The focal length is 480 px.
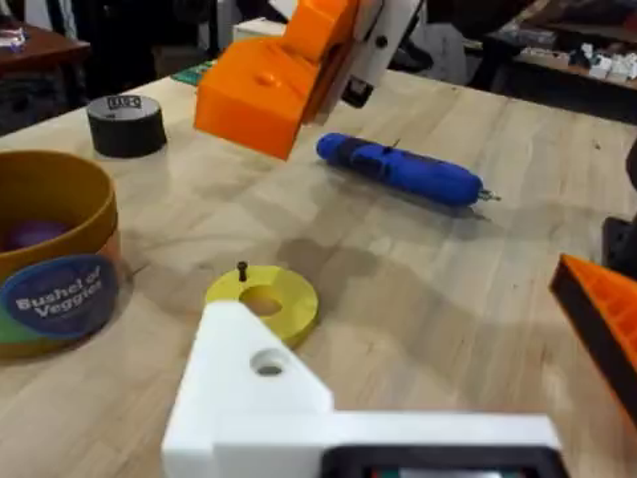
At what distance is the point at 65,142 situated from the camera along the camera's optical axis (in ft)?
2.026

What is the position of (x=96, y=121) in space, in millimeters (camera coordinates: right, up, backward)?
(-264, 139, -583)

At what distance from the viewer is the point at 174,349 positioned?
0.361 meters

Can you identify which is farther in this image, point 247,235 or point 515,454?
point 247,235

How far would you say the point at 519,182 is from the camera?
0.628 m

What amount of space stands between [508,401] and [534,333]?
0.270 ft

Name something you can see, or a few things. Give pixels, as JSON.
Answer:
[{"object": "bucket", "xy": [11, 252]}]

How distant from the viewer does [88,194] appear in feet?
1.292

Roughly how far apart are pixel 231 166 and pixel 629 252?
43.8 cm

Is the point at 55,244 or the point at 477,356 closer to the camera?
the point at 55,244

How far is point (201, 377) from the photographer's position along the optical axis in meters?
0.127

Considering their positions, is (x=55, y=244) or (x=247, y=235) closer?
(x=55, y=244)

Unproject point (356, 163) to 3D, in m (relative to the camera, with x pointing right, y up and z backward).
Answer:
(0.047, 0.092, -0.593)

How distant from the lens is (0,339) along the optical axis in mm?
322

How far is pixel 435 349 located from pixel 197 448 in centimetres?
29.3

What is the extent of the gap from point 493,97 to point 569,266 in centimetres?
79.5

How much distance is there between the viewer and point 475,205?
0.570 metres

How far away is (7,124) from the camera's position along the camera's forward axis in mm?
3082
